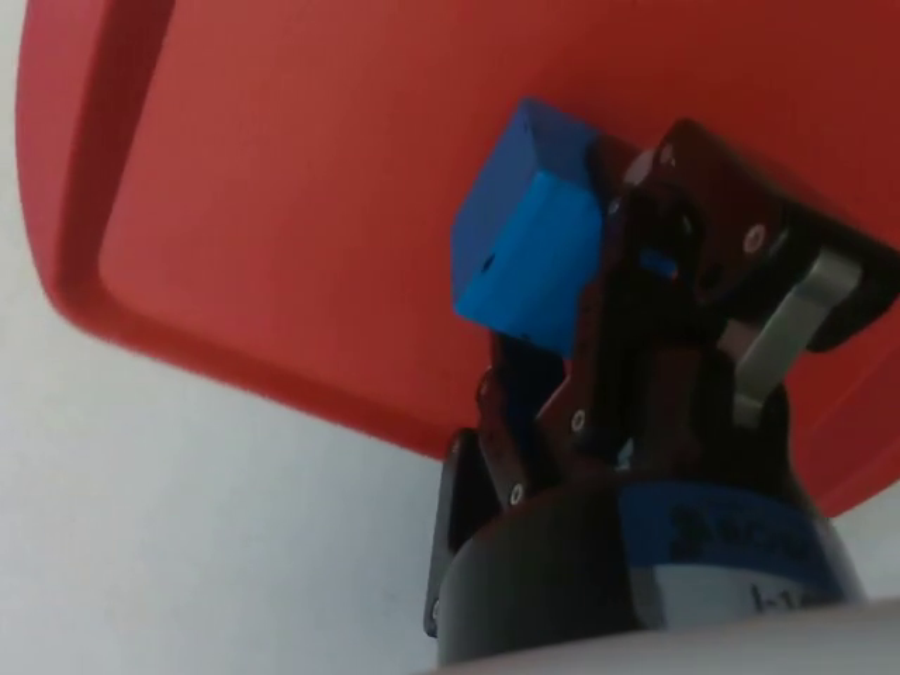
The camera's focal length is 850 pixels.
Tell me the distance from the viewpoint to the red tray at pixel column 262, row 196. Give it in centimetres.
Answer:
The camera is 32.8 cm from the red tray at pixel column 262, row 196.
